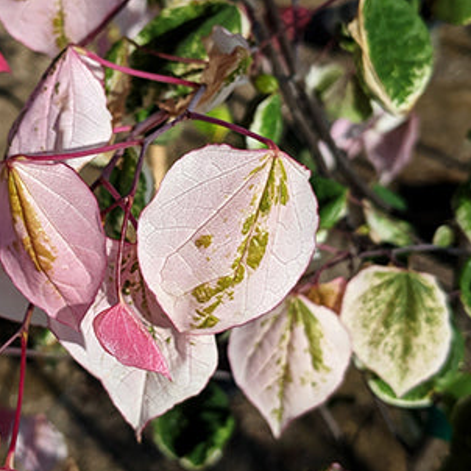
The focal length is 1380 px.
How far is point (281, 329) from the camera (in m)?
0.724
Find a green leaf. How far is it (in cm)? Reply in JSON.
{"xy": [392, 47], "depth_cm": 73.3}
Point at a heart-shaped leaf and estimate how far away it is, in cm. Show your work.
Pixel: (226, 236)
Endpoints: (167, 314), (286, 156)
Size in pixels = √((286 - 167)² + (314 - 156)²) = 198 px
True size ≈ 8.0 cm
Depth = focal length · true size / size in pixels = 1380 · 8.0 / 198 = 55.8 cm
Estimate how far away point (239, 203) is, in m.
0.565
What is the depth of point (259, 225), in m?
0.566
